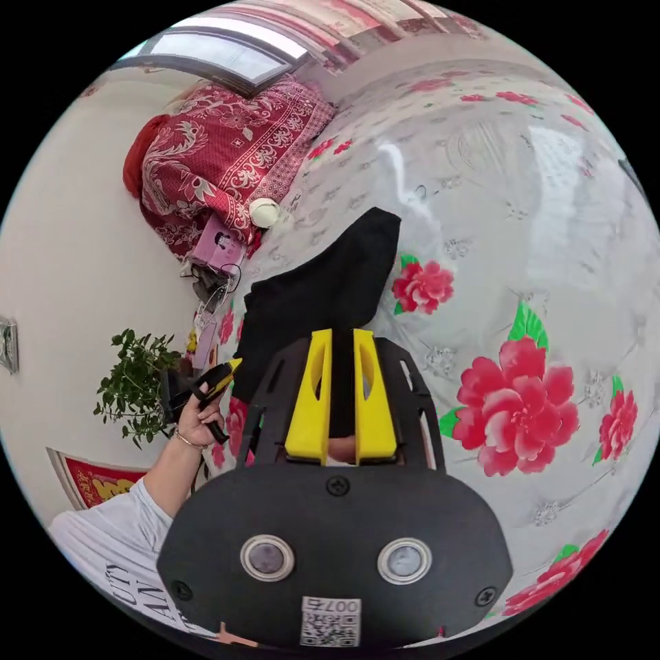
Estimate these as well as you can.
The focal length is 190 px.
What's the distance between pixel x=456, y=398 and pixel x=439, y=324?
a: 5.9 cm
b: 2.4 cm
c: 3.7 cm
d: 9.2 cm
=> d
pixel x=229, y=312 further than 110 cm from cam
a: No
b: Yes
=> a
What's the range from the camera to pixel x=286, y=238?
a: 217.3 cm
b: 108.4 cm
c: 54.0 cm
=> c
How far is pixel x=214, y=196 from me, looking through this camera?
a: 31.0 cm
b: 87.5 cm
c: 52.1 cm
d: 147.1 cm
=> c
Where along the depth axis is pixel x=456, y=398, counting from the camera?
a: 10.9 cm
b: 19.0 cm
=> b
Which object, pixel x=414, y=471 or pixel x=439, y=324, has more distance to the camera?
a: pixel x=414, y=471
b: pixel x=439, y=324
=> b
